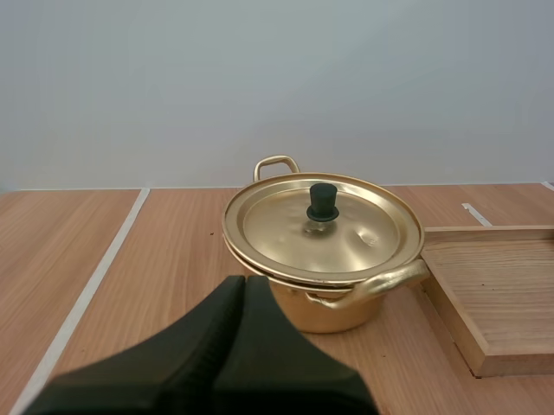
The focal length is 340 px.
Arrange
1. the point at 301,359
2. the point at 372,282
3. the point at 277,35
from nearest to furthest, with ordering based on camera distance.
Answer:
the point at 301,359
the point at 372,282
the point at 277,35

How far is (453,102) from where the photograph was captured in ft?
1.490

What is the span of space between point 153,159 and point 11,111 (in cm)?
17.7

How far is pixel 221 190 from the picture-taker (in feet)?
1.600

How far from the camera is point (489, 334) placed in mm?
266

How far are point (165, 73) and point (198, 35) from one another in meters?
0.061

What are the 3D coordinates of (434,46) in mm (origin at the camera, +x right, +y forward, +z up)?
(190, 416, 194)

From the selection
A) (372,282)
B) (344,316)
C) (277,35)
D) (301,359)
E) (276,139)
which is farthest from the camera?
(276,139)

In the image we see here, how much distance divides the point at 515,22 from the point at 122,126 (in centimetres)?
50.9

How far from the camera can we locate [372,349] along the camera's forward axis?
0.864 ft

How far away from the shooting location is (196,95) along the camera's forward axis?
0.426 meters

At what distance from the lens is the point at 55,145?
1.465 feet

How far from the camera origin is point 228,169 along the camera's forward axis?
0.482 m

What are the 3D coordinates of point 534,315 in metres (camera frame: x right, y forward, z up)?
(0.215, 0.284, -0.096)

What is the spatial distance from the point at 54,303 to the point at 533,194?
0.615 m

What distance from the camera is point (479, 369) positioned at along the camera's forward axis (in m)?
0.241

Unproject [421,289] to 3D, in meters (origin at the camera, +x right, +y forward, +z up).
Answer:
(0.134, 0.321, -0.083)

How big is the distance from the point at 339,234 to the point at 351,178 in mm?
103

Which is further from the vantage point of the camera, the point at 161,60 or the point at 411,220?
the point at 161,60

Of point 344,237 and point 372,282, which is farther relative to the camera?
point 344,237

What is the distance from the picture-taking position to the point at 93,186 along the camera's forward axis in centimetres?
48.1

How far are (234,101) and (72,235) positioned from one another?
0.825ft

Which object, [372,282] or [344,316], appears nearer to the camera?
[372,282]
